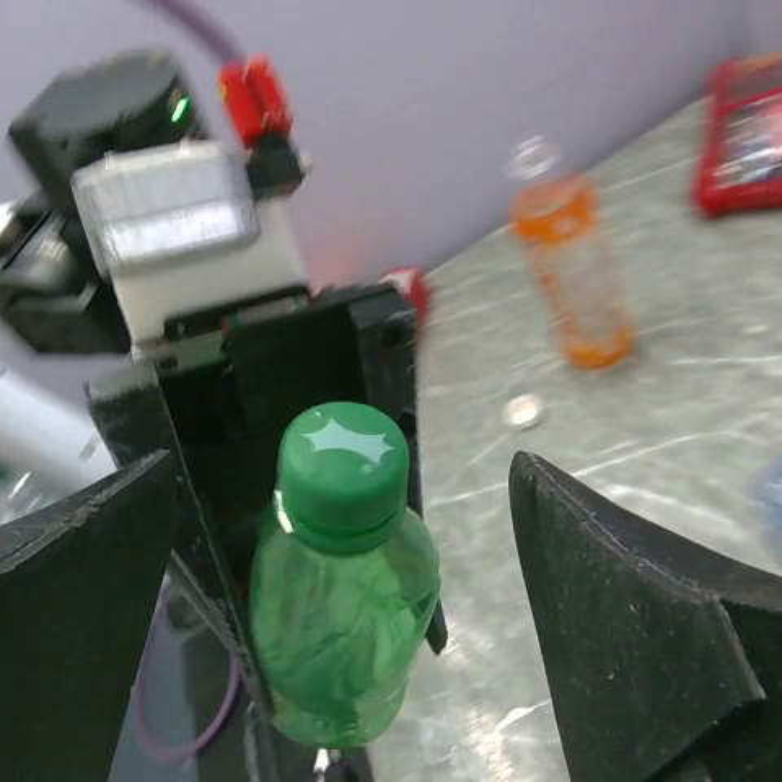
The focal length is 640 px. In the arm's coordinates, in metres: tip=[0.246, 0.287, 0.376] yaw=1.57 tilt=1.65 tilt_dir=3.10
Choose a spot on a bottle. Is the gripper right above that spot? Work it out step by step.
Bottle: pixel (346, 561)
Spot straight below the gripper: (340, 466)
Offset right in the picture ≈ -0.012 m
Offset up in the picture ≈ -0.009 m
Picture right, in the arm's axes = (cos(yaw), sin(yaw)) = (cos(1.57), sin(1.57)) = (0.001, 1.000)
Picture up, in the arm's axes = (-sin(yaw), cos(yaw)) = (-1.000, 0.001)
Move = offset right * picture right + offset up * picture up = -0.012 * (0.001, 1.000) + (-0.009) * (-1.000, 0.001) = (0.009, -0.012) m
New position = tip + move = (0.246, 0.287) + (0.009, -0.012) = (0.255, 0.275) m
Distance to move = sqrt(0.009^2 + (-0.012)^2) = 0.015 m
Lined up (within 0.02 m)? 0.015 < 0.02, so yes
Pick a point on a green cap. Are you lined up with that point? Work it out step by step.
Green cap: pixel (342, 448)
Spot straight below the gripper: (340, 466)
Offset right in the picture ≈ 0.003 m
Offset up in the picture ≈ 0.001 m
Picture right, in the arm's axes = (cos(yaw), sin(yaw)) = (cos(1.57), sin(1.57)) = (0.001, 1.000)
Picture up, in the arm's axes = (-sin(yaw), cos(yaw)) = (-1.000, 0.001)
Move = offset right * picture right + offset up * picture up = 0.003 * (0.001, 1.000) + 0.001 * (-1.000, 0.001) = (-0.001, 0.003) m
New position = tip + move = (0.246, 0.287) + (-0.001, 0.003) = (0.245, 0.290) m
Distance to move = sqrt((-0.001)^2 + 0.003^2) = 0.003 m
Lined up (within 0.02 m)? 0.003 < 0.02, so yes
